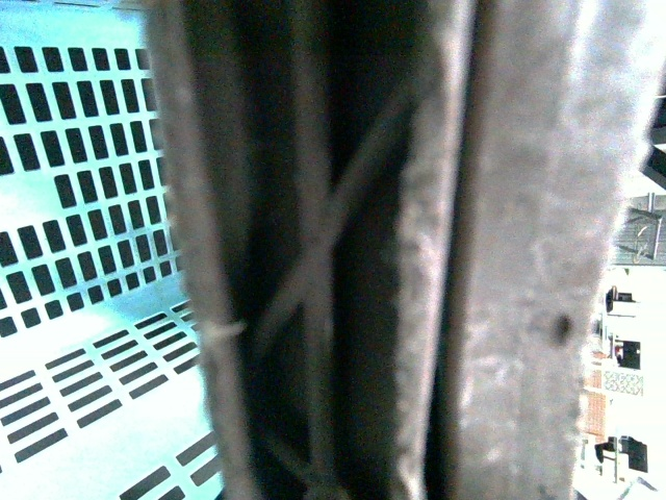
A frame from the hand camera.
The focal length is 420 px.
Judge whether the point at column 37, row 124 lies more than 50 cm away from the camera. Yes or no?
No
